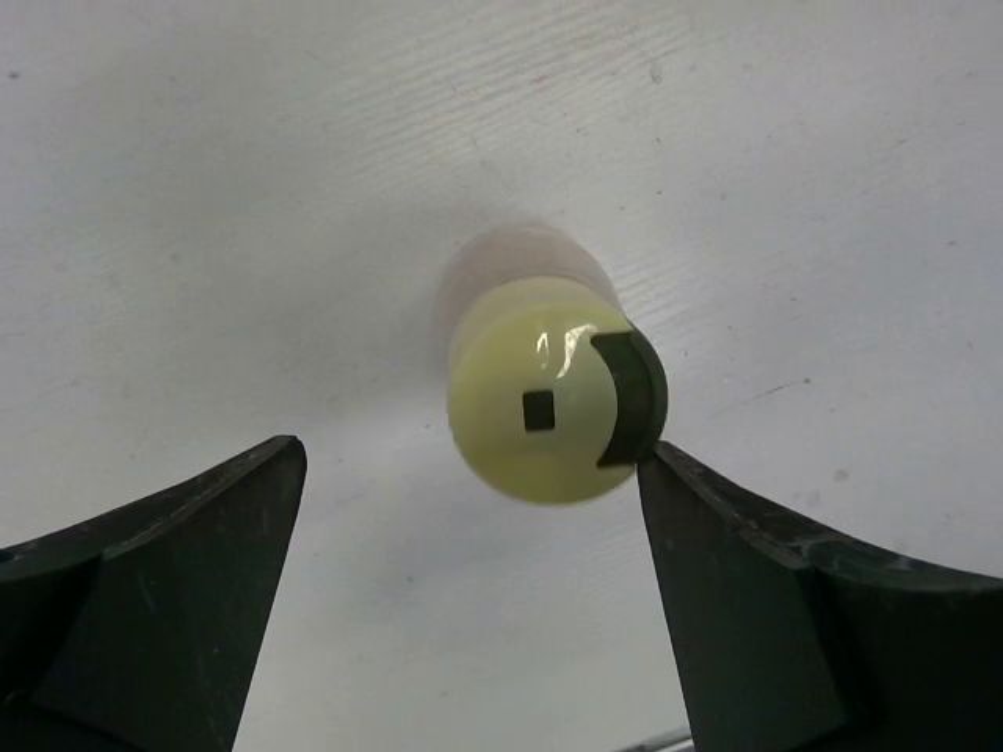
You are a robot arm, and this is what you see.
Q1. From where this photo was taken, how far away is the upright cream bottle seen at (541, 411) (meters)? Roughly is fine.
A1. 0.14 m

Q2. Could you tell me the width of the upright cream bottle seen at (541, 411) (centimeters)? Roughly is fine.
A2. 5 cm

